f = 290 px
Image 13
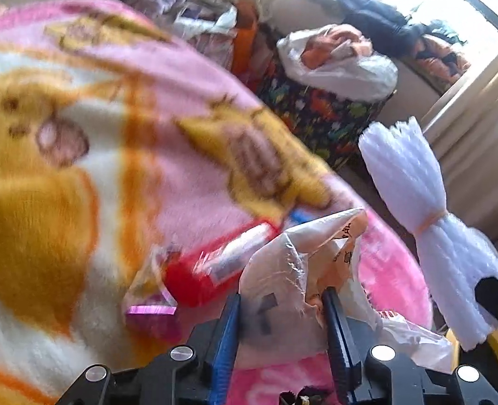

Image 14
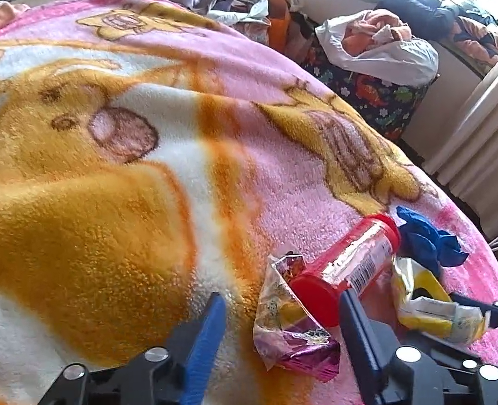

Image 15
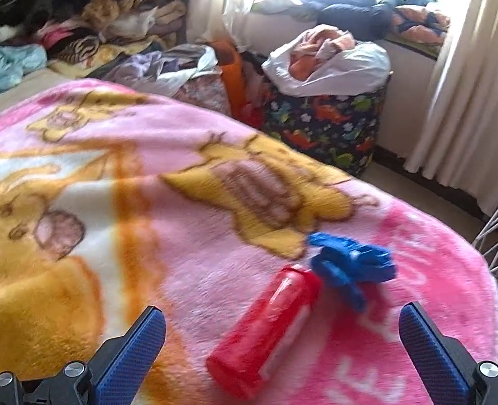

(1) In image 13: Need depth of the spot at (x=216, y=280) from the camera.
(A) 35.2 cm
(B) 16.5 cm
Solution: B
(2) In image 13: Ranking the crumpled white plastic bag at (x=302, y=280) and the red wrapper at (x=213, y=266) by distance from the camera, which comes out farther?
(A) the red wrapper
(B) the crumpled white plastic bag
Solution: A
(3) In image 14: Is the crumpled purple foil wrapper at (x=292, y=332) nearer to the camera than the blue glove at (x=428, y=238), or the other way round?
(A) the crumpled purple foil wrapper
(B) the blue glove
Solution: A
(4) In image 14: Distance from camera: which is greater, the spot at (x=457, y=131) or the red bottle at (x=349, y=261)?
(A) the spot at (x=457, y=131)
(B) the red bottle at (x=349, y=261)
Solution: A
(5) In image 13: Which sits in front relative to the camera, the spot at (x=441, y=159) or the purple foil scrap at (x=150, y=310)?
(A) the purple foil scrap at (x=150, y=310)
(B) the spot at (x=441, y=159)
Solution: A
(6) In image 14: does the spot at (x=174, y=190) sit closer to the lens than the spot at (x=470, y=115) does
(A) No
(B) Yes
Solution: B
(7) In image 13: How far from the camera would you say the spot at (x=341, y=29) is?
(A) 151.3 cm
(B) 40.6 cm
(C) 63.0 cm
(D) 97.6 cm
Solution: D
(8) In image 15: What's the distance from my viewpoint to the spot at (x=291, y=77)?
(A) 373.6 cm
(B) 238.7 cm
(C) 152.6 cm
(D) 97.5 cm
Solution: D
